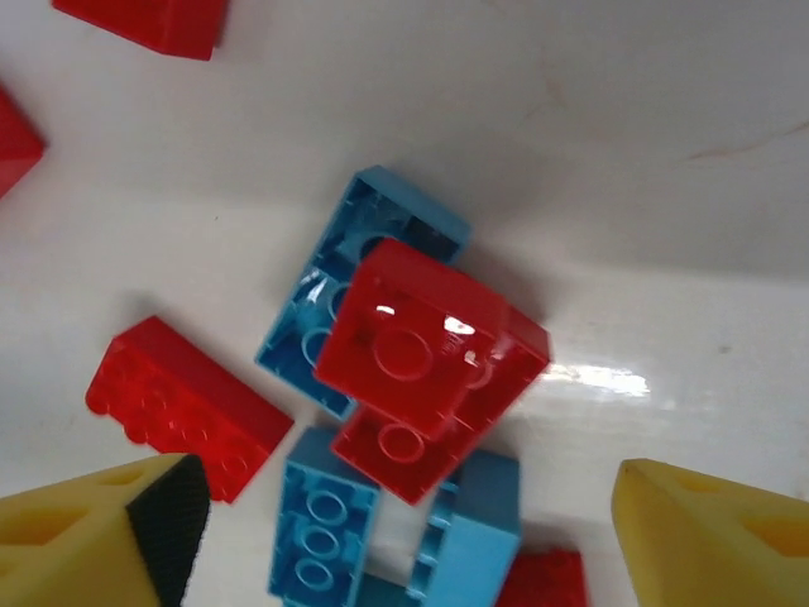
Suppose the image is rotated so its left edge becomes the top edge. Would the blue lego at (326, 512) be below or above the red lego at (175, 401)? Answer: below
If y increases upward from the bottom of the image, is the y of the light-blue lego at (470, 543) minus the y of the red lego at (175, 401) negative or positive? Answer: negative
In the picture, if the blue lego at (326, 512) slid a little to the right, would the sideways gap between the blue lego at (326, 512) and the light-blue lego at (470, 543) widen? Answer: no
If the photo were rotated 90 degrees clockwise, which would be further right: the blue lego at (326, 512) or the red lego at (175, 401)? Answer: the red lego
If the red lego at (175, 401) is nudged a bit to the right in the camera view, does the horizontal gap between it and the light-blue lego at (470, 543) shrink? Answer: yes
